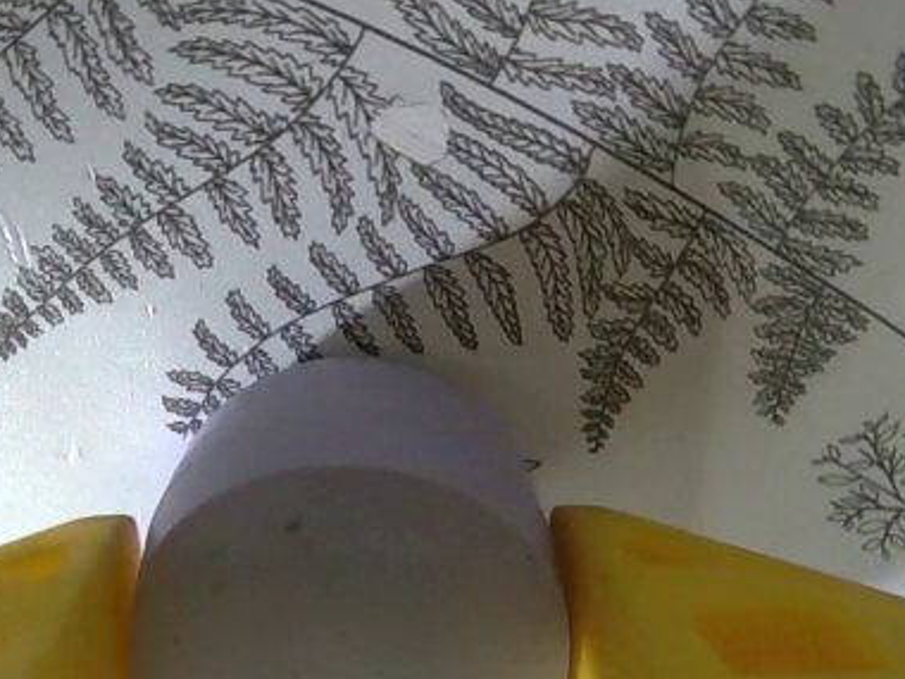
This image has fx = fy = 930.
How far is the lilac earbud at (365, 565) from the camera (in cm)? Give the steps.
Actual size ≈ 3.5 cm
Edge pixels: (141, 565), (553, 565)
Size in the image = 553 − 141 = 412 px
Depth = focal length × actual size ÷ size in the image = 930 × 3.5 ÷ 412 = 7.9 cm
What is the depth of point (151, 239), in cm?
9.6
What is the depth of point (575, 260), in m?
0.095
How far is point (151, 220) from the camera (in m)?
0.095
